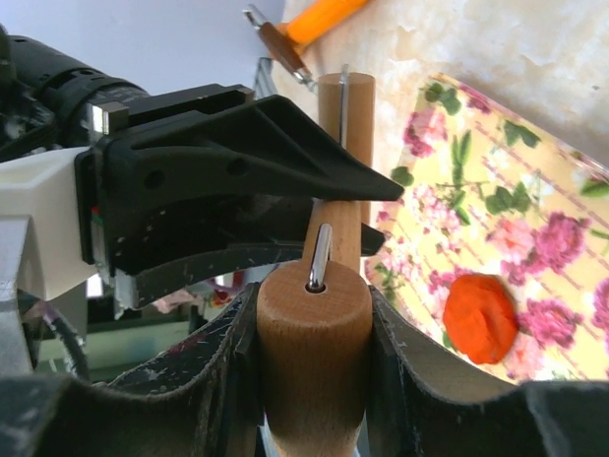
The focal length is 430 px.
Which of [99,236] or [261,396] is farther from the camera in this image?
[99,236]

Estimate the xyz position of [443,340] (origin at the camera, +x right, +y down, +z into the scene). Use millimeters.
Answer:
(115, 92, 344)

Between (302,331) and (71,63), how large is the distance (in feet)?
0.612

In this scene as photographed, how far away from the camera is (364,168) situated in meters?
0.202

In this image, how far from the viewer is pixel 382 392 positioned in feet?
0.319

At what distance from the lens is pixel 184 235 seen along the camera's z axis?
19.0 centimetres

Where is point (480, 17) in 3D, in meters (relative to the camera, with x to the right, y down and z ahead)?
(0.122, -0.147, 0.289)

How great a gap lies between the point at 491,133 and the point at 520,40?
0.059 m

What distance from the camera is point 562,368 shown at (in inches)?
9.45

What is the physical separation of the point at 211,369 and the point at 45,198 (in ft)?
0.335

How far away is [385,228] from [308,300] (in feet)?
1.022

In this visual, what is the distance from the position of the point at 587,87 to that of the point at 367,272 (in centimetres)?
27.0

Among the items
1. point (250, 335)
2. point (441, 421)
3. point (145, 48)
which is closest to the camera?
point (441, 421)

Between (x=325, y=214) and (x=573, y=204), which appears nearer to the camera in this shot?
(x=325, y=214)

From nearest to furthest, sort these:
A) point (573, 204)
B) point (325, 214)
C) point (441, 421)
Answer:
point (441, 421)
point (325, 214)
point (573, 204)

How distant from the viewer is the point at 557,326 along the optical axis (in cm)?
24.2

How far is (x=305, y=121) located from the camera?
0.681 feet

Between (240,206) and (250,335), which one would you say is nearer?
(250,335)

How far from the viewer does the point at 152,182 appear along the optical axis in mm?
151

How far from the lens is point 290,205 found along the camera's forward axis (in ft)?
0.707

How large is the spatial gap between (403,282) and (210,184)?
0.900 feet

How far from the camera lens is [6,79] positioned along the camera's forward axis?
182 millimetres

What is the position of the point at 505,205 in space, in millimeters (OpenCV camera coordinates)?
(132, -15, 273)
